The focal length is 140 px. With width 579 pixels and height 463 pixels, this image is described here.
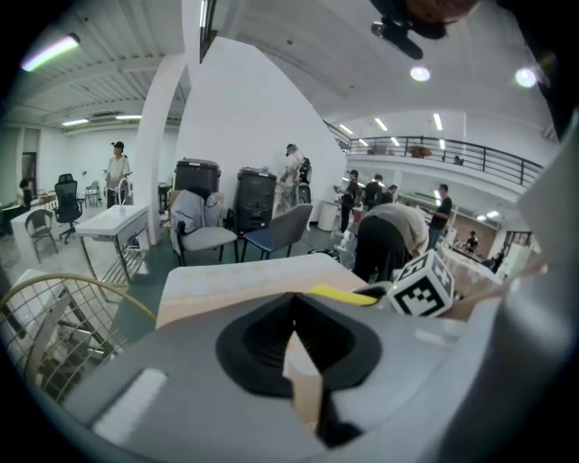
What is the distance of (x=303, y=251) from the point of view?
2079mm

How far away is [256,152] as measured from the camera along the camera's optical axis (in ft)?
7.558

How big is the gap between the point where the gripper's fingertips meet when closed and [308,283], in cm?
33.4

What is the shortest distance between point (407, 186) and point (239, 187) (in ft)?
17.052

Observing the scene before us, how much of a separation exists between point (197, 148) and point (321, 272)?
2.519 metres

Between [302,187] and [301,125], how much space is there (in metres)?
1.538

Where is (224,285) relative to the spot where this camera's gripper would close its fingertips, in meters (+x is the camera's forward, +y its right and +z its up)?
(0.220, -0.186, -0.109)

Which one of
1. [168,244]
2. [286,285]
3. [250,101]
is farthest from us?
[250,101]

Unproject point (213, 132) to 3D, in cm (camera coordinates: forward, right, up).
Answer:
(180.9, -126.3, 154.2)

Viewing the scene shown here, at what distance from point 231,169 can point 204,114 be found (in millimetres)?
1059

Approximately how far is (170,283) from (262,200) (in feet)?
5.813

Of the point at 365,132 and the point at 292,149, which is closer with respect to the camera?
the point at 292,149

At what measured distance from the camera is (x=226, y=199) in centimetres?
232.6

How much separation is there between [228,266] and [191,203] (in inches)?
37.60

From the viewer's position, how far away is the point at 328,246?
2476 mm

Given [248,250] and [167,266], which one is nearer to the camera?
[167,266]

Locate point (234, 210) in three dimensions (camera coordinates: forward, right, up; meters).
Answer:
(1.932, -0.829, 0.230)

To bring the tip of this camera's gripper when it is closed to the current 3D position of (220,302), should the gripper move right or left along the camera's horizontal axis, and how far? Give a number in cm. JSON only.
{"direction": "left", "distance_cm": 17.4}

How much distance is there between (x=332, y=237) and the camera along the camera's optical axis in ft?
10.015

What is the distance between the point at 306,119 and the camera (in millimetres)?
2532

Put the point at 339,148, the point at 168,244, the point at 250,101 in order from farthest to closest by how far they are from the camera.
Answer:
the point at 339,148 → the point at 250,101 → the point at 168,244

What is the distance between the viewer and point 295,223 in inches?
40.99

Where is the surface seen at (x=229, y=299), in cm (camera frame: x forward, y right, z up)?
(29.1, -14.9, -18.1)

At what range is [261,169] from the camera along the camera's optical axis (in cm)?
178.5

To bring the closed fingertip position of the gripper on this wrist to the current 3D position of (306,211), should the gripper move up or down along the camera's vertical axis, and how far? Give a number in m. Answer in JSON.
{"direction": "up", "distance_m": 0.167}

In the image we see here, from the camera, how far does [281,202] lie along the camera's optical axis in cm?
252.9

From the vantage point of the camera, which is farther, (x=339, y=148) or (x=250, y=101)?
(x=339, y=148)
